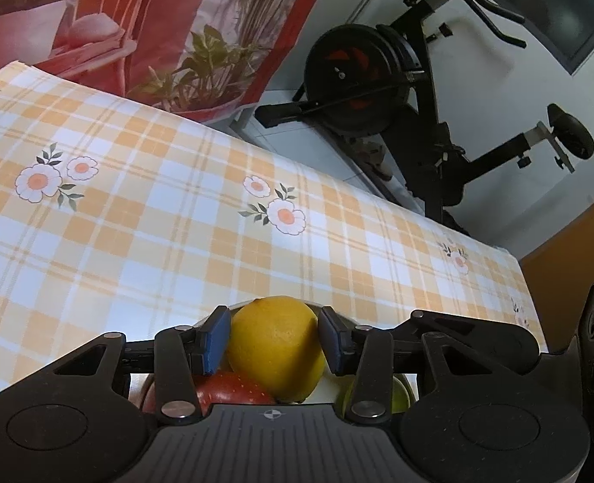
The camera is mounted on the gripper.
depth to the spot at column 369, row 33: 101 centimetres.
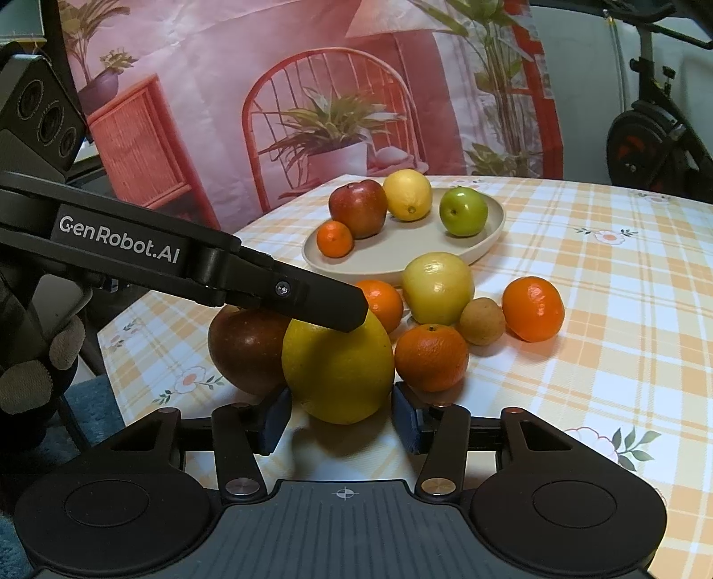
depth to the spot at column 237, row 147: 65 centimetres.
